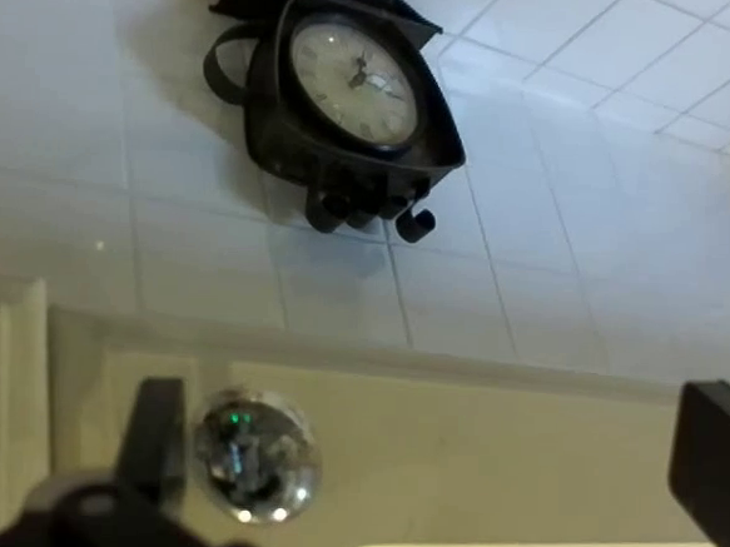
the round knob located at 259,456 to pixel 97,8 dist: 55.1 cm
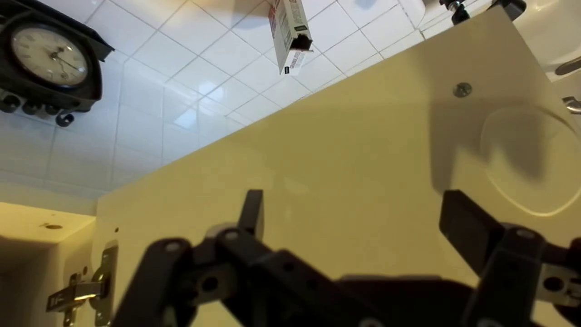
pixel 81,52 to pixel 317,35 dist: 50.7 cm
